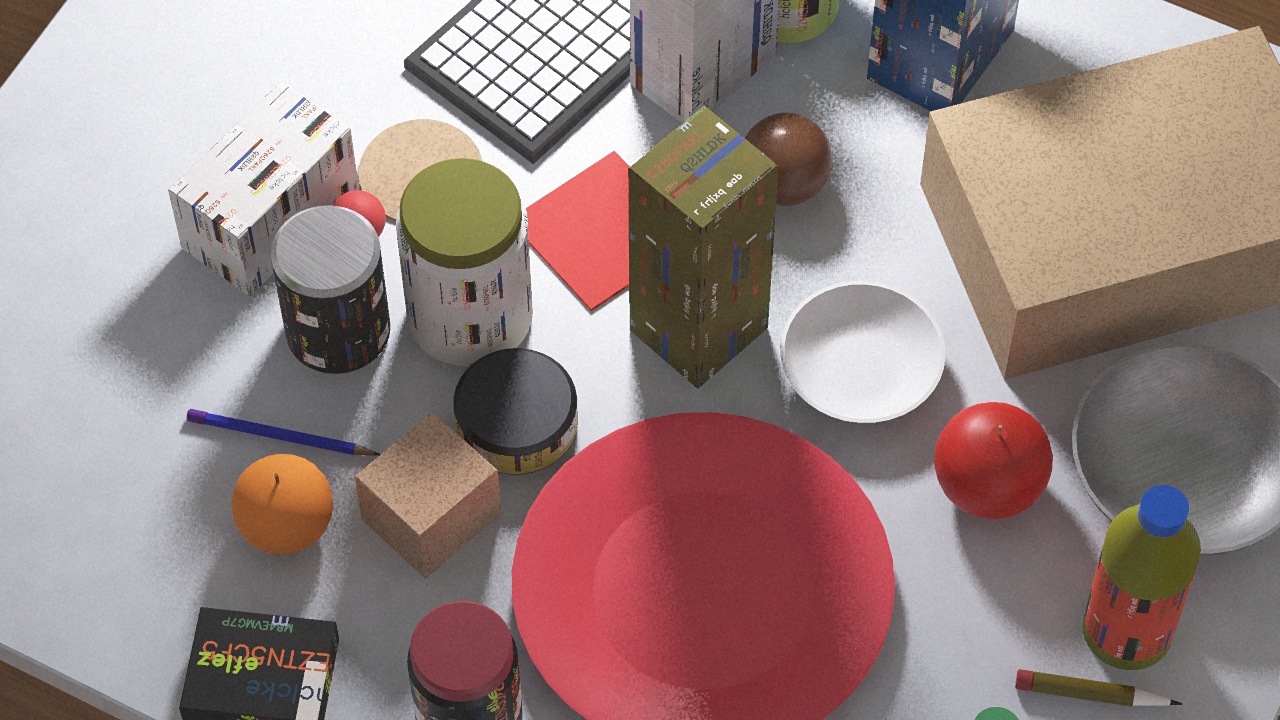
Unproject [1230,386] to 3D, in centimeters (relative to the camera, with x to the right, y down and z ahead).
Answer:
(40.8, 1.8, 219.0)

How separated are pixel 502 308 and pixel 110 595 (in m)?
0.328

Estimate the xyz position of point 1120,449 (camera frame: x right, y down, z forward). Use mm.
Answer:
(331, 62, 2184)

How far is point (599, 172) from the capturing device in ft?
7.558

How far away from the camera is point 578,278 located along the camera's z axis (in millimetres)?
2258

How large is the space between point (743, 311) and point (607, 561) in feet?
0.649

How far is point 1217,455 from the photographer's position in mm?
2184

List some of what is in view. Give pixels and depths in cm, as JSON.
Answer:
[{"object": "can", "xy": [517, 410], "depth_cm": 216.7}, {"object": "box", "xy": [428, 494], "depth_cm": 210.2}]

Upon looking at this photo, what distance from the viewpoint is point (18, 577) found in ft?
7.026

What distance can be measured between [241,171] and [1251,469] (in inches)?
28.70

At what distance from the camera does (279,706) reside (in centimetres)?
206.2

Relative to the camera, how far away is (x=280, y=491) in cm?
210.4

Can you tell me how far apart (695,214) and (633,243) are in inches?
3.97

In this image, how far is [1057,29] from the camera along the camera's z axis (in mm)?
2373

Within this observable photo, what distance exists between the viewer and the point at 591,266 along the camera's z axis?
226.3cm
